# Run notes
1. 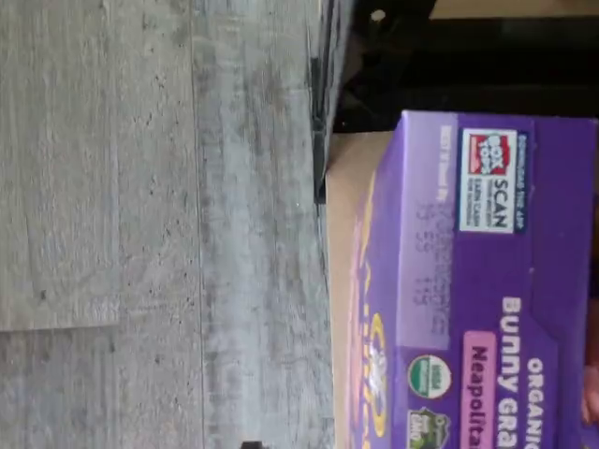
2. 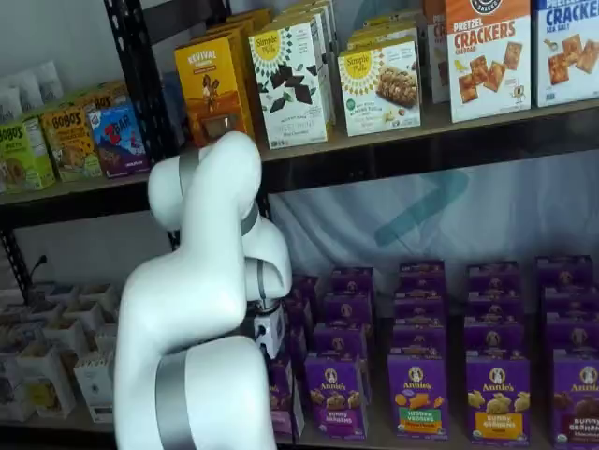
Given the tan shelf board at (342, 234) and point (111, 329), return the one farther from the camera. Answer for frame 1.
Point (111, 329)

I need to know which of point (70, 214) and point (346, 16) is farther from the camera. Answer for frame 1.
Point (70, 214)

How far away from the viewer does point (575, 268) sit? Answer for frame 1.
About 5.2 inches

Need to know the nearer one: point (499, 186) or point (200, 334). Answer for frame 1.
Point (499, 186)

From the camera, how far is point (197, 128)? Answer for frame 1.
About 16.4 inches

